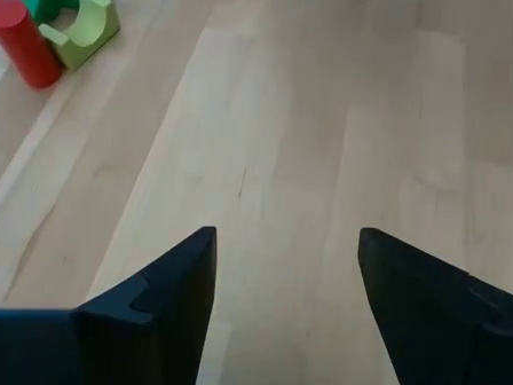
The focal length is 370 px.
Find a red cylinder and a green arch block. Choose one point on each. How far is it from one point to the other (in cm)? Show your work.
Red cylinder: pixel (6, 16), depth ~ 24.7 cm
Green arch block: pixel (77, 42), depth ~ 30.1 cm
Gap across the image ~ 2.4 cm
Depth gap = 30.1 - 24.7 = 5.4 cm
Straight-line distance = sqrt(gap across the image**2 + depth gap**2) = sqrt(2.4**2 + 5.4**2) = 5.9 cm
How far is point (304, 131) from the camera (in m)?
0.29
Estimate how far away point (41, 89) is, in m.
0.29
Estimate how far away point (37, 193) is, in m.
0.26
